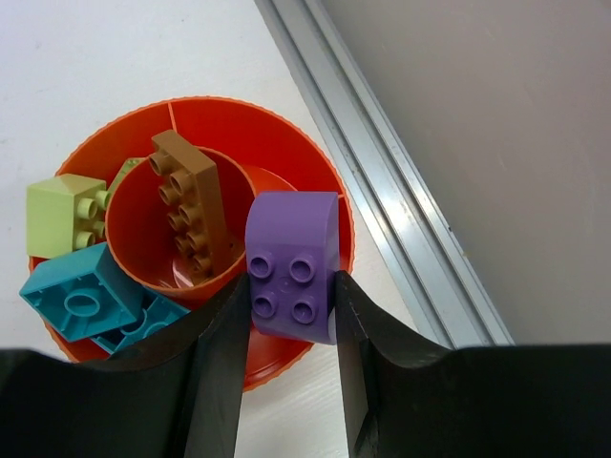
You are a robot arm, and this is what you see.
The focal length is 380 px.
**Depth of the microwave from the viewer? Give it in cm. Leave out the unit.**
not visible

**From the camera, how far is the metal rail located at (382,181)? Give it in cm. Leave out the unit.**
31.3

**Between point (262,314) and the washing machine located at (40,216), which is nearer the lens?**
no washing machine visible

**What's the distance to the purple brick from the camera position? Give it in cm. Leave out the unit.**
12.9

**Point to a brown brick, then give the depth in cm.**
(195,205), 15.0 centimeters

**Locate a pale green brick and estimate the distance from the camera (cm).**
(59,215), 16.0 centimeters

